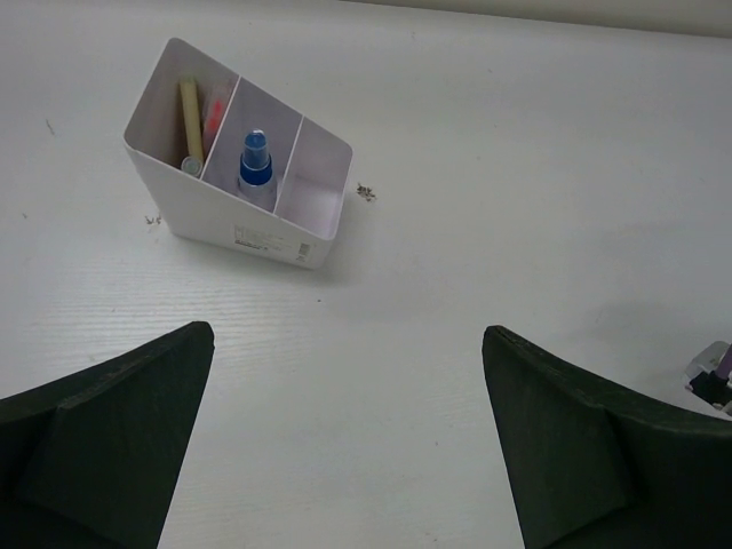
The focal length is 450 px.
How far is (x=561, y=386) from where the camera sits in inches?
3.61

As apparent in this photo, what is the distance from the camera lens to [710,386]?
29.7 centimetres

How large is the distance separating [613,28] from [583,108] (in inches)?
6.54

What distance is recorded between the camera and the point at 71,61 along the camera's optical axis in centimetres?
42.7

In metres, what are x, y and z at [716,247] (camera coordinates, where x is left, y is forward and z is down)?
(-0.417, 0.518, -0.040)

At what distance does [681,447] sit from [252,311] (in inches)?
14.02

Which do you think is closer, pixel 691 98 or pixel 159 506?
pixel 159 506

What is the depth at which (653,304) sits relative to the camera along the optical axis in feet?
1.55

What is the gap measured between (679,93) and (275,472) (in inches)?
27.00

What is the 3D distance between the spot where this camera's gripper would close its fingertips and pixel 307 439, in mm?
243

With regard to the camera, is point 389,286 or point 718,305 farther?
point 718,305

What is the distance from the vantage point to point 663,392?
0.44m

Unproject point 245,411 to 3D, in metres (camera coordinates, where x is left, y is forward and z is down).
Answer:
(0.094, 0.359, 0.104)

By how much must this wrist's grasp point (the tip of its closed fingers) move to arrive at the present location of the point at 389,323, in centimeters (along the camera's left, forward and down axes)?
(-3.1, 25.9, 2.1)

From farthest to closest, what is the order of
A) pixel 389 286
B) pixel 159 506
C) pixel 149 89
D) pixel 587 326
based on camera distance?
pixel 587 326 → pixel 389 286 → pixel 149 89 → pixel 159 506

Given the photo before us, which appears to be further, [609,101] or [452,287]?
[609,101]

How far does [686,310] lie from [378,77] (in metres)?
0.42

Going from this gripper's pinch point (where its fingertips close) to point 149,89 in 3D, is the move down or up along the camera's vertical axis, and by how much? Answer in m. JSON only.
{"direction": "up", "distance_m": 0.142}

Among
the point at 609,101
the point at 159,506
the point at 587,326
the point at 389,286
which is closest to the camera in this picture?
the point at 159,506

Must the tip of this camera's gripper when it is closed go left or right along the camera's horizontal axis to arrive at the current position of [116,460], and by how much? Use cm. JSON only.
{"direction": "left", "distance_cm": 4.6}

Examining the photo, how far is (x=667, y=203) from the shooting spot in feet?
1.73

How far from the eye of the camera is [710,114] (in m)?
0.59

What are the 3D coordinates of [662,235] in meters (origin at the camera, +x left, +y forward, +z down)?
(-0.346, 0.508, -0.053)

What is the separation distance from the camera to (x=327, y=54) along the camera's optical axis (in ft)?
1.62

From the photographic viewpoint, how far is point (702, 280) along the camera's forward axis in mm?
498

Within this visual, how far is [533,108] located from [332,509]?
0.48 m

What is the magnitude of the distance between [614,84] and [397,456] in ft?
1.78
